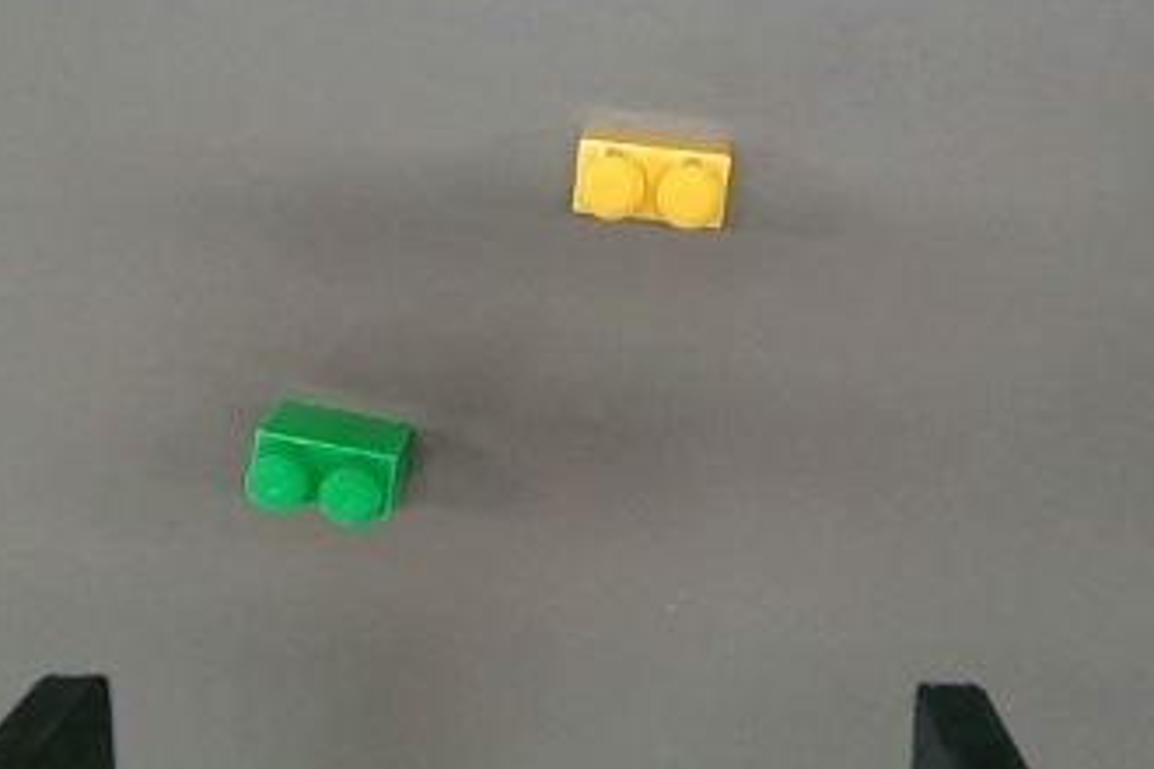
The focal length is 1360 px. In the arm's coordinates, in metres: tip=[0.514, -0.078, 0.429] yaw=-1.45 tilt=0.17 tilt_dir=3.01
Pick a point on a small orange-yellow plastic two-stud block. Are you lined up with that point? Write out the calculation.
Small orange-yellow plastic two-stud block: pixel (638, 176)
Where the gripper would land: (622, 93)
Error right in the image ≈ 0.007 m
Error up in the image ≈ -0.027 m
Image right, in the arm's axes = (cos(yaw), sin(yaw)) = (cos(-1.45), sin(-1.45)) = (0.121, -0.993)
Image up, in the arm's axes = (-sin(yaw), cos(yaw)) = (0.993, 0.121)
Move = error right × image right + error up × image up = 0.007 × (0.121, -0.993) + (-0.027) × (0.993, 0.121) = (-0.026, -0.010) m
New position = tip + move = (0.514, -0.078) + (-0.026, -0.010) = (0.488, -0.088) m
Length of the move = √((-0.026)² + (-0.010)²) = 0.028 m
Lined up (within 0.02 m)? 0.028 ≥ 0.02, so no
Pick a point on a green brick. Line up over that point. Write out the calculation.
Green brick: pixel (319, 456)
Where the gripper would land: (622, 93)
Error right in the image ≈ -0.135 m
Error up in the image ≈ -0.152 m
Image right, in the arm's axes = (cos(yaw), sin(yaw)) = (cos(-1.45), sin(-1.45)) = (0.121, -0.993)
Image up, in the arm's axes = (-sin(yaw), cos(yaw)) = (0.993, 0.121)
Move = error right × image right + error up × image up = -0.135 × (0.121, -0.993) + (-0.152) × (0.993, 0.121) = (-0.167, 0.116) m
New position = tip + move = (0.514, -0.078) + (-0.167, 0.116) = (0.347, 0.038) m
Length of the move = √((-0.167)² + 0.116²) = 0.203 m
Lined up before moving (within 0.02 m)? 0.203 ≥ 0.02, so no
